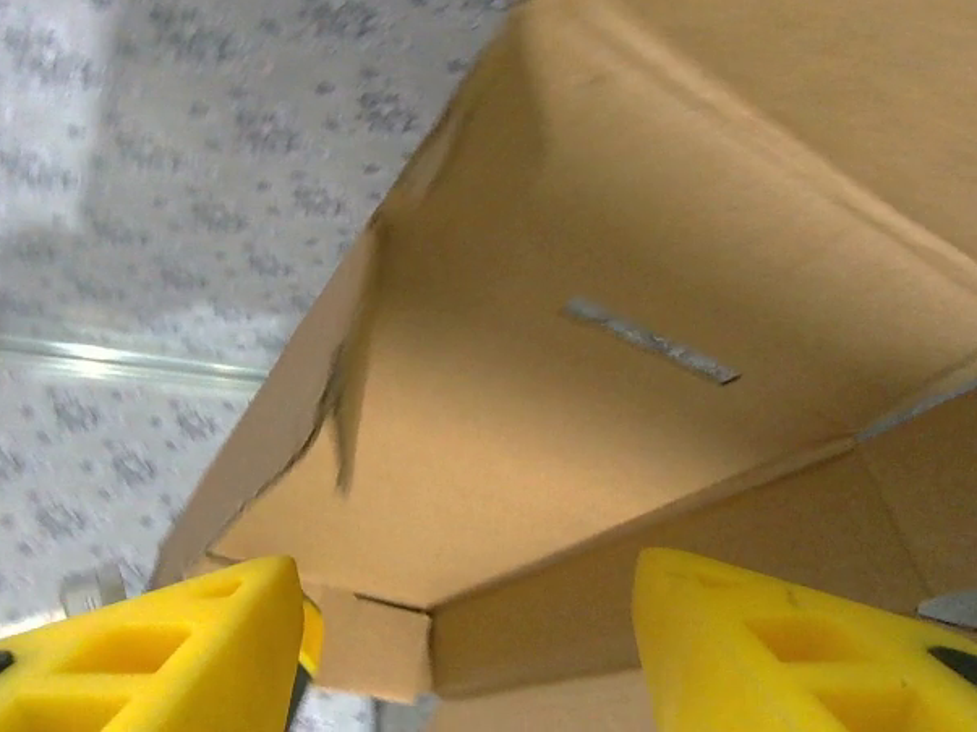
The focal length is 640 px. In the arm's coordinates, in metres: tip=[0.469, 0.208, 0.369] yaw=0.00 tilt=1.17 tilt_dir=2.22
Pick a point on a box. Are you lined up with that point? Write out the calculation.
Box: pixel (655, 302)
Where the gripper would land, going straight down: (907, 581)
Error right in the picture ≈ 0.001 m
Error up in the picture ≈ 0.059 m
Picture right, in the arm's axes = (cos(yaw), sin(yaw)) = (cos(0.00), sin(0.00)) = (1.000, 0.000)
Picture up, in the arm's axes = (-sin(yaw), cos(yaw)) = (0.000, 1.000)
Move = error right × picture right + error up × picture up = 0.001 × (1.000, 0.000) + 0.059 × (0.000, 1.000) = (0.001, 0.059) m
Target = tip + move = (0.469, 0.208) + (0.001, 0.059) = (0.470, 0.267) m
Length of the move = √(0.001² + 0.059²) = 0.059 m
Lined up (within 0.02 m)? 0.059 ≥ 0.02, so no
